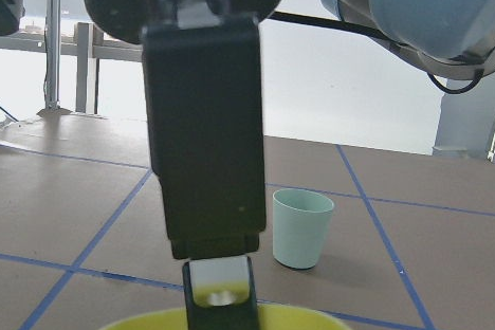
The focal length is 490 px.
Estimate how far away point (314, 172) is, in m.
1.033
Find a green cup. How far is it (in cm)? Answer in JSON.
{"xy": [303, 211], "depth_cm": 59.5}
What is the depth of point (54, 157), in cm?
98.1
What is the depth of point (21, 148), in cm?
101.6
